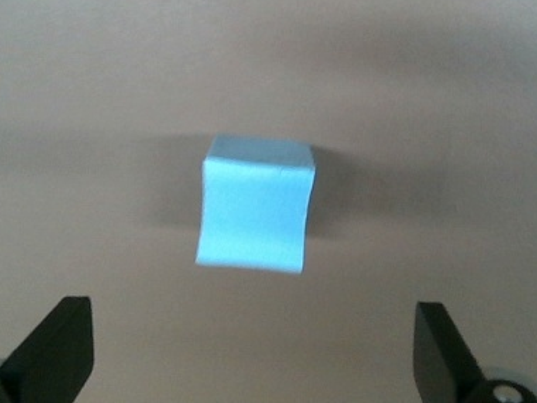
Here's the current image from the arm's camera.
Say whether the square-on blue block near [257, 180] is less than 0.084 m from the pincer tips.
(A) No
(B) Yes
(A) No
